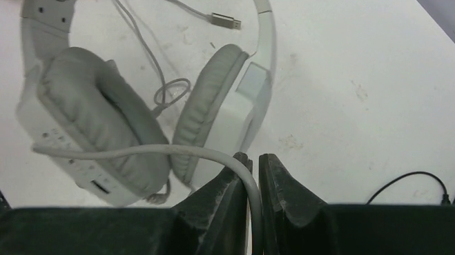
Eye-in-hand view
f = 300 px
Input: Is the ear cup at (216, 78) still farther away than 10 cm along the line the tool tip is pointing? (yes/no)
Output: no
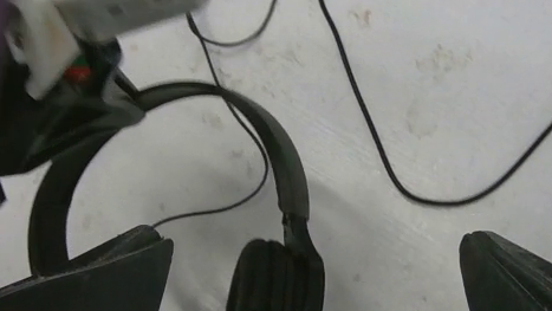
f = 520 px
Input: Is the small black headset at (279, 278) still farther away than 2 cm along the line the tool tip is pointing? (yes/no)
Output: yes
